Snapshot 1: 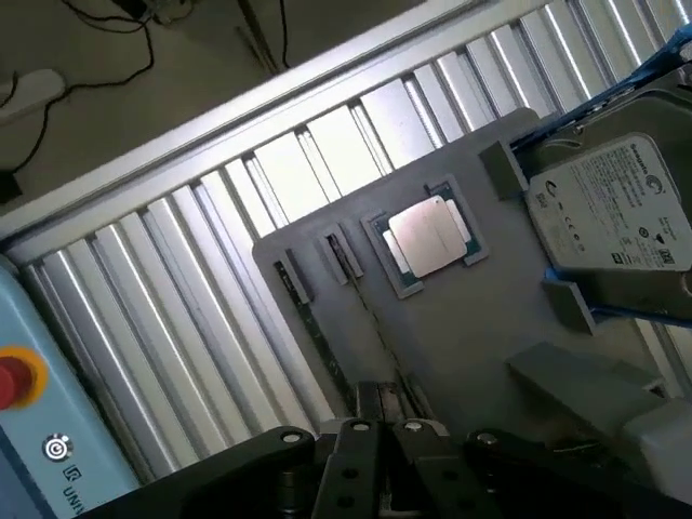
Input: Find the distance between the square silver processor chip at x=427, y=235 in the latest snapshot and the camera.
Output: The square silver processor chip at x=427, y=235 in the latest snapshot appears at a camera distance of 26.4cm.
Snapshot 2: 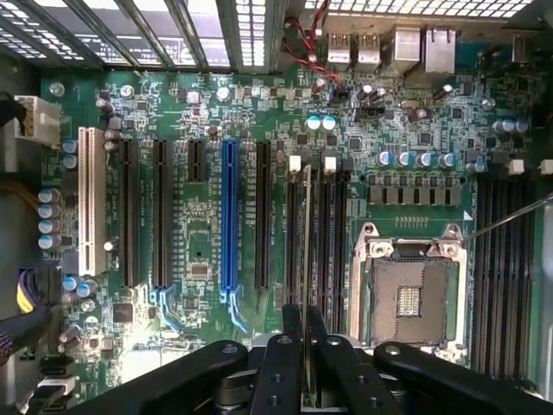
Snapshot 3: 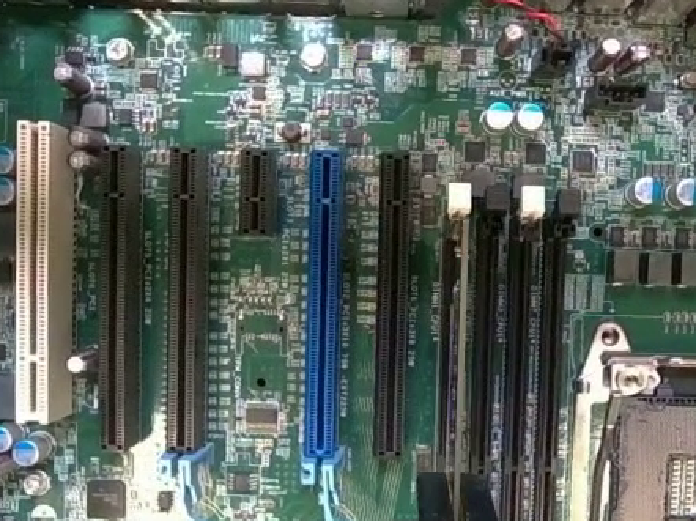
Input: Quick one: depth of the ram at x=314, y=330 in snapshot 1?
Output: The ram at x=314, y=330 in snapshot 1 has a depth from the camera of 27.6cm.
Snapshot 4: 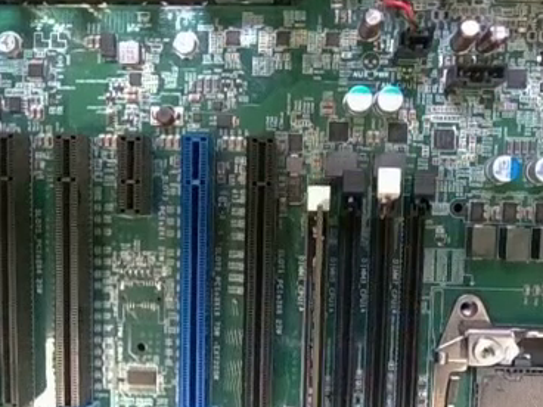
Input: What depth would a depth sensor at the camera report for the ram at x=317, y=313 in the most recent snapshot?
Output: The ram at x=317, y=313 in the most recent snapshot has a depth from the camera of 18.7cm.
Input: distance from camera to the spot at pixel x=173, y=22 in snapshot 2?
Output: Measured from the camera, the spot at pixel x=173, y=22 in snapshot 2 is 15.3cm away.
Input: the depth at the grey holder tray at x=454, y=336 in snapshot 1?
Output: The scene depth at the grey holder tray at x=454, y=336 in snapshot 1 is 27.9cm.
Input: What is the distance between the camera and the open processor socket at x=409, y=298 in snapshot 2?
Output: The range from the camera to the open processor socket at x=409, y=298 in snapshot 2 is 22.0cm.
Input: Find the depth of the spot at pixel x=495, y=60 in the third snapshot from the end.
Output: The photo places the spot at pixel x=495, y=60 in the third snapshot from the end at a depth of 21.1cm.
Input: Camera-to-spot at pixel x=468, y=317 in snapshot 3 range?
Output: The photo places the spot at pixel x=468, y=317 in snapshot 3 at a depth of 18.7cm.
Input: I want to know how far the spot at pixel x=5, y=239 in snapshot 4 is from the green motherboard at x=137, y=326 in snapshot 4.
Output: Taking depth into account, the spot at pixel x=5, y=239 in snapshot 4 and the green motherboard at x=137, y=326 in snapshot 4 are 5.1cm apart.
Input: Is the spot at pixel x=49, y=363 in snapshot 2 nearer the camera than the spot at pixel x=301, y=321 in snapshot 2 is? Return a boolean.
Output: False
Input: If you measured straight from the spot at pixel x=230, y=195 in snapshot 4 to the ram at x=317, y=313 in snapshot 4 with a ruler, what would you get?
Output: The real-world distance between the spot at pixel x=230, y=195 in snapshot 4 and the ram at x=317, y=313 in snapshot 4 is approximately 4.8cm.
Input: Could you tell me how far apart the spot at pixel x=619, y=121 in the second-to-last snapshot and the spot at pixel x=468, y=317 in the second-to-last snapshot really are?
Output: The segment joining the spot at pixel x=619, y=121 in the second-to-last snapshot and the spot at pixel x=468, y=317 in the second-to-last snapshot has a length of 7.6cm.
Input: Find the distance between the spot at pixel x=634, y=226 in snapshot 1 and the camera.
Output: Seen from the camera, the spot at pixel x=634, y=226 in snapshot 1 lies at a depth of 18.4cm.
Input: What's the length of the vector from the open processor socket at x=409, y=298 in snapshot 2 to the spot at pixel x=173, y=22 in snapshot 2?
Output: The 3D distance between the open processor socket at x=409, y=298 in snapshot 2 and the spot at pixel x=173, y=22 in snapshot 2 comes to 20.6cm.
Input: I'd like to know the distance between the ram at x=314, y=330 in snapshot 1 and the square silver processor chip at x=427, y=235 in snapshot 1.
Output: The vector from the ram at x=314, y=330 in snapshot 1 to the square silver processor chip at x=427, y=235 in snapshot 1 has a length of 9.4cm.
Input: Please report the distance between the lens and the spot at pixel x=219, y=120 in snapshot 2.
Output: The spot at pixel x=219, y=120 in snapshot 2 appears at a camera distance of 21.1cm.
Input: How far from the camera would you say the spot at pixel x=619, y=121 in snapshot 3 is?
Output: Looking through the camera, the spot at pixel x=619, y=121 in snapshot 3 is about 18.7cm away.
